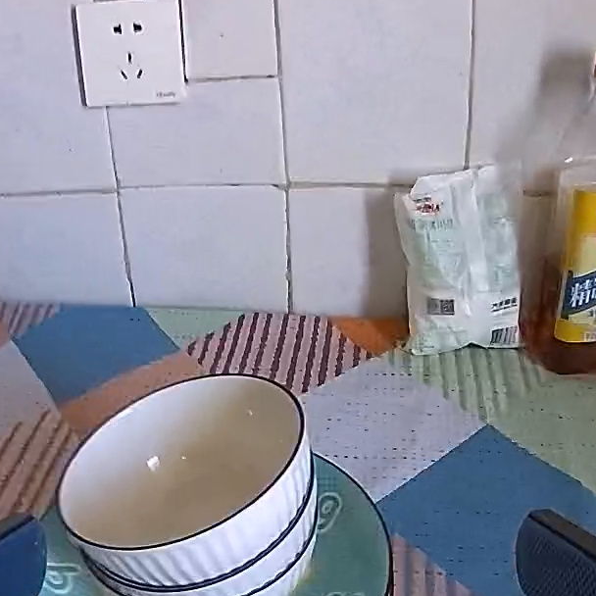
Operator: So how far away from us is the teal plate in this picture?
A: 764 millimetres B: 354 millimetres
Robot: B
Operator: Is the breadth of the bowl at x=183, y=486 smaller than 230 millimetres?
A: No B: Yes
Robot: B
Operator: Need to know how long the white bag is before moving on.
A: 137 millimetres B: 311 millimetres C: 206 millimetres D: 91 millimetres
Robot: A
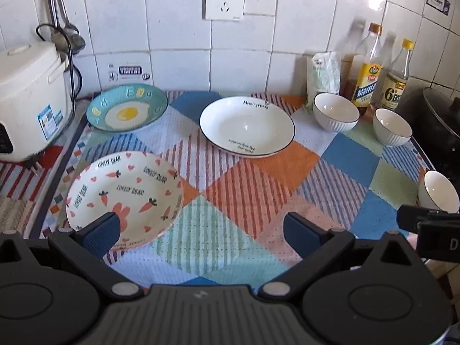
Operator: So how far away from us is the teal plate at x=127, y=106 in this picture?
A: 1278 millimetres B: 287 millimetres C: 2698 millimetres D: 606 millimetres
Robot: D
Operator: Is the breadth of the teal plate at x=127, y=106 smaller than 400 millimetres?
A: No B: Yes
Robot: B
